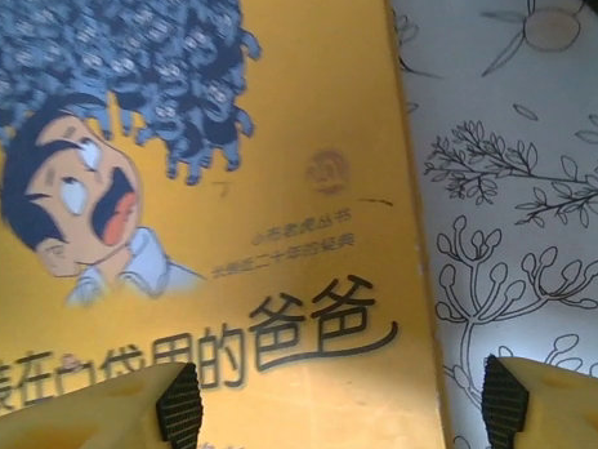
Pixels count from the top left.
What distance separates pixel x=22, y=422 from pixel x=155, y=149? Answer in centimetres. Return JSON.
=> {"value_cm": 6}
Which is closer to the camera if you compare pixel x=517, y=240 and pixel x=93, y=301? Return JSON.
=> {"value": "pixel x=517, y=240"}
In this image, is pixel x=155, y=149 over 6 cm away from the camera? Return JSON.
=> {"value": true}
Looking at this photo, what's the depth of pixel x=387, y=343? Answer in centimetres. Return JSON.
=> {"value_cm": 11}
Give the depth of pixel x=22, y=422 relative to the camera. Answer in centimetres. Return JSON.
=> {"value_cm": 7}
Now find how far pixel x=387, y=343 is from pixel x=239, y=379. Answer in centimetres. Return JSON.
=> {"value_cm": 4}
Distance, pixel x=93, y=301 to pixel x=119, y=160? Answer in centimetres. Return JSON.
=> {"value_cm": 4}
